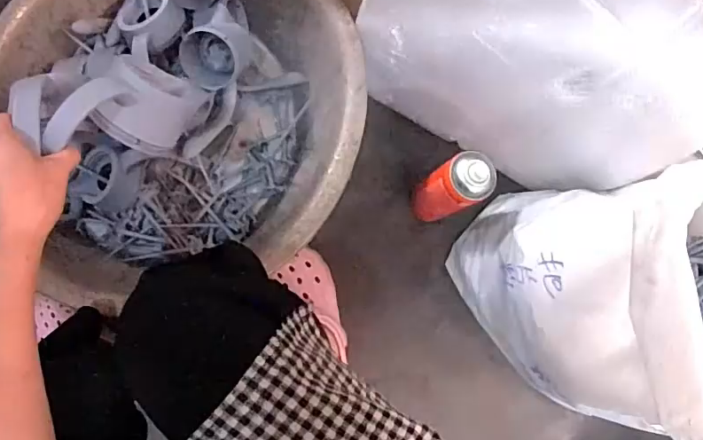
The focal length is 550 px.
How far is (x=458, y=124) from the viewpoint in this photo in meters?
0.81

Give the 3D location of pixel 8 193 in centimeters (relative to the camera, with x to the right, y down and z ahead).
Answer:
(-23.5, -2.5, 32.2)

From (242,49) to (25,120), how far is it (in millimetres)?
392

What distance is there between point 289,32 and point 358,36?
0.15 m

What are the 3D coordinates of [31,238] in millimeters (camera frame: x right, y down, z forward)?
(-215, 6, 323)

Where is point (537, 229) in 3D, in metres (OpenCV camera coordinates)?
(0.222, 0.008, 0.630)

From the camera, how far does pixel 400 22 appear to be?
0.66 m

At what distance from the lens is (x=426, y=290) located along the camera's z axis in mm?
853

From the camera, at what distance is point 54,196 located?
348mm

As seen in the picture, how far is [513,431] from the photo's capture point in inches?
33.55

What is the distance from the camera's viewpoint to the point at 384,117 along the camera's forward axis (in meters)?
0.86

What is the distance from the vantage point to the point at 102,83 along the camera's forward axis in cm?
39.3

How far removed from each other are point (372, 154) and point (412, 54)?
194 millimetres

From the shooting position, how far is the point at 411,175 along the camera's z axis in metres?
0.86

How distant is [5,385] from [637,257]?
0.47 meters

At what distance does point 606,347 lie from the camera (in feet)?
1.59
